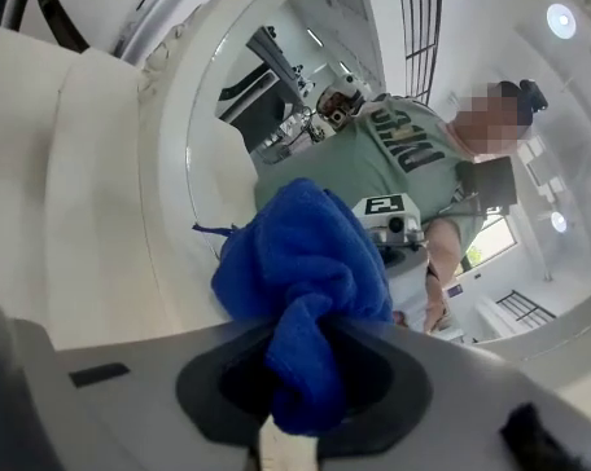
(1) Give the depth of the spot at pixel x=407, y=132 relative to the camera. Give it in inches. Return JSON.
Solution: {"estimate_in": 19.9}
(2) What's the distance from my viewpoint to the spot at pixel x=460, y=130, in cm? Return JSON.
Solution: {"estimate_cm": 44.5}
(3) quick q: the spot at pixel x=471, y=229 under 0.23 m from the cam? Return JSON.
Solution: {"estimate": false}
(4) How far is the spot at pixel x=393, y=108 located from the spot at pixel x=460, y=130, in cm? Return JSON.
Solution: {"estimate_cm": 23.6}
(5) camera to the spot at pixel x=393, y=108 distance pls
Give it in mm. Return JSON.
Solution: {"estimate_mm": 530}
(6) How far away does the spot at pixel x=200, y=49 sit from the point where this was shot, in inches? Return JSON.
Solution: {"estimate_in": 6.6}
